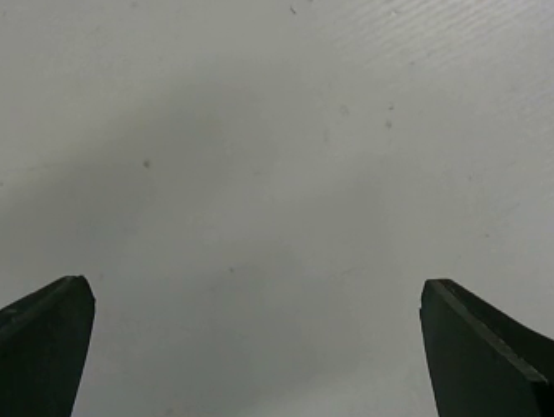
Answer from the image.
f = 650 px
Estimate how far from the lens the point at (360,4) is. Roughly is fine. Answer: Close to 252 mm.
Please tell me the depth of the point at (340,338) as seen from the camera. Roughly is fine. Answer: Depth: 284 mm.
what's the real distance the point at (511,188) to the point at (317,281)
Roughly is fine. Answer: approx 89 mm
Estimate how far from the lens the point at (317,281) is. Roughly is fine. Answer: 279 mm or so.
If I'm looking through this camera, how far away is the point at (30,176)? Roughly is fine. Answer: It's about 279 mm away.
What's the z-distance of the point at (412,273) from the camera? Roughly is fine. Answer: 275 mm.
